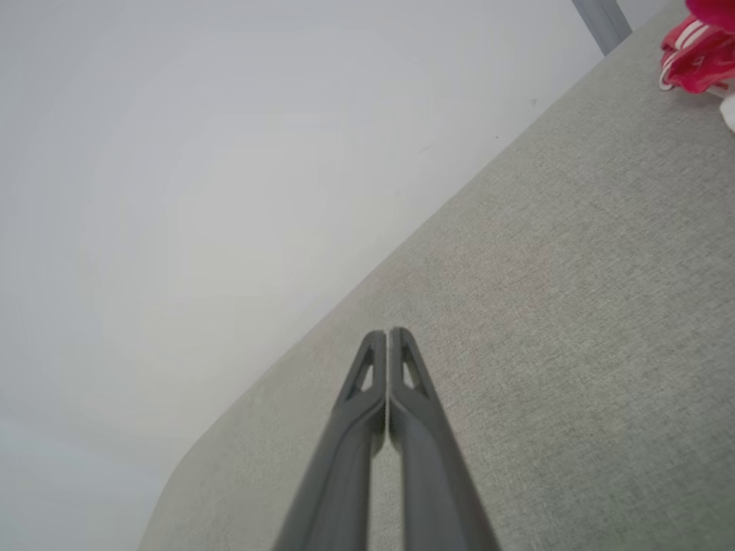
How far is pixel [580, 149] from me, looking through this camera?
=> 275 mm
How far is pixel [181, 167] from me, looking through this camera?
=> 562 mm
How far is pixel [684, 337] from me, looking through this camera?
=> 149 mm
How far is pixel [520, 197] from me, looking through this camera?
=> 295 mm
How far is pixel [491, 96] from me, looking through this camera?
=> 522 mm
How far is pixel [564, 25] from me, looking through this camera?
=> 477 mm
